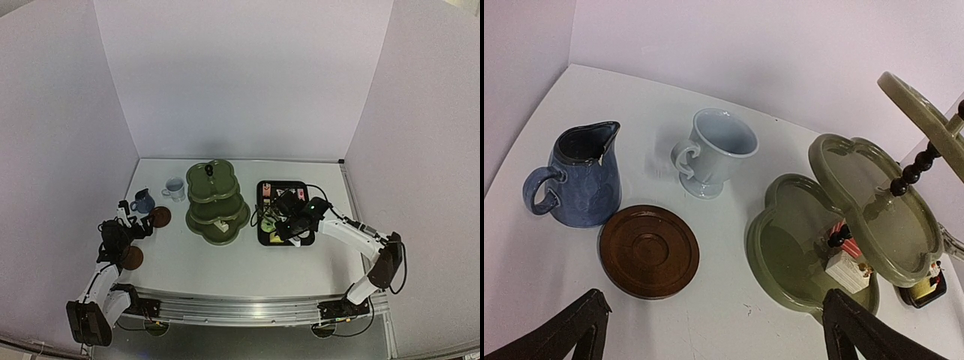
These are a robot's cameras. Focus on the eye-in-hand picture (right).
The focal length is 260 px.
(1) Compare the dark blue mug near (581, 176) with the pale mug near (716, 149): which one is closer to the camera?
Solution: the dark blue mug
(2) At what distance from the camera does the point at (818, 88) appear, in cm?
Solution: 56.9 centimeters
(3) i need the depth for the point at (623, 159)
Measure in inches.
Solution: 13.3 inches
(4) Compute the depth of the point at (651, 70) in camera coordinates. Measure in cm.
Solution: 50.2 centimeters
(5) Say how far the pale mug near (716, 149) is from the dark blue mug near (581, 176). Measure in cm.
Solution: 14.1 centimeters
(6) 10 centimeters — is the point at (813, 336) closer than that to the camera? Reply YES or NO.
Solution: NO
